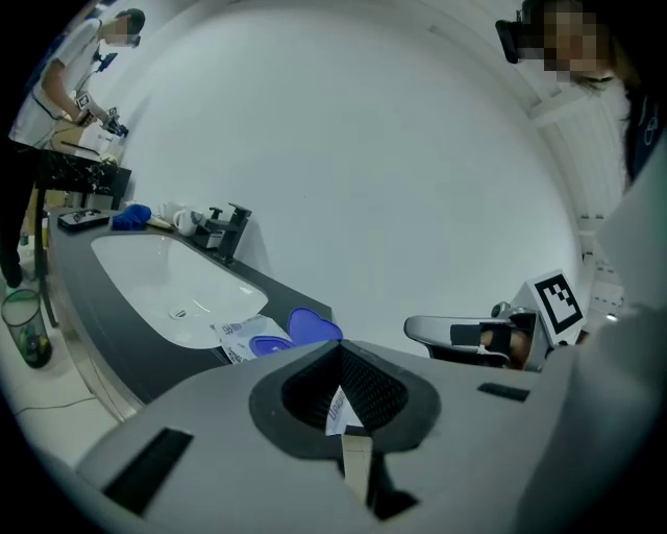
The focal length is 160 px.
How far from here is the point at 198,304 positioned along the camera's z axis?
1.223ft

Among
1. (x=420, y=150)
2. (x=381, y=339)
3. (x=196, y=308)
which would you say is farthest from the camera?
(x=381, y=339)

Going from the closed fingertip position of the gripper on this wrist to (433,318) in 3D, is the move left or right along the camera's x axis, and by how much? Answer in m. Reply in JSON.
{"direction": "right", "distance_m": 0.093}

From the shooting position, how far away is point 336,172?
48.0cm

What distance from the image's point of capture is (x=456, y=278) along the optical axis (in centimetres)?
50.4

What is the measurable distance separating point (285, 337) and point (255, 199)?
45.6 cm

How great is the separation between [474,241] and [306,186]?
0.64 metres

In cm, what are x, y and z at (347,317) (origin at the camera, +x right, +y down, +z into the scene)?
(4.4, 19.0, 55.2)

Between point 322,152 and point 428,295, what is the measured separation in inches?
24.83

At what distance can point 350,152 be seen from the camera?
46.9 centimetres

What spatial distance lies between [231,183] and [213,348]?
21.13 inches

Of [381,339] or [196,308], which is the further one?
[381,339]

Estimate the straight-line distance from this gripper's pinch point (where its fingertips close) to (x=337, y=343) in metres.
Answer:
0.01

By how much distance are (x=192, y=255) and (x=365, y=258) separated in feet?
1.86

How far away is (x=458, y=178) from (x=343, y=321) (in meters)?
0.67

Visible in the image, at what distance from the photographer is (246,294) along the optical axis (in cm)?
40.6

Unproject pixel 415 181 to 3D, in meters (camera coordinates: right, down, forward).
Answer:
(0.264, -0.276, 0.454)

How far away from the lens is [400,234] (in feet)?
1.63

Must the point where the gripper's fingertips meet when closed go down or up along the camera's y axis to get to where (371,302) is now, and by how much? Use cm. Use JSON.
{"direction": "down", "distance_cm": 8.1}

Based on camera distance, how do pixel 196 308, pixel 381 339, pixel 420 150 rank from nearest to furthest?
pixel 196 308
pixel 420 150
pixel 381 339

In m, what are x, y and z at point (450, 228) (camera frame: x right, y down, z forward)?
(0.403, -0.127, 0.472)

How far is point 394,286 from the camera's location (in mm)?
527

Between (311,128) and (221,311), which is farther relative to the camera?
(311,128)

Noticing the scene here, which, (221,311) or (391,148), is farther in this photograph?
(391,148)

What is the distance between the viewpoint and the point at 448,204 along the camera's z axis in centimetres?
45.7

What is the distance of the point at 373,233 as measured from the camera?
510mm

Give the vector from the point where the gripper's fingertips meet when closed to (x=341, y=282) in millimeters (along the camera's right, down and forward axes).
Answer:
(12, 4, 425)
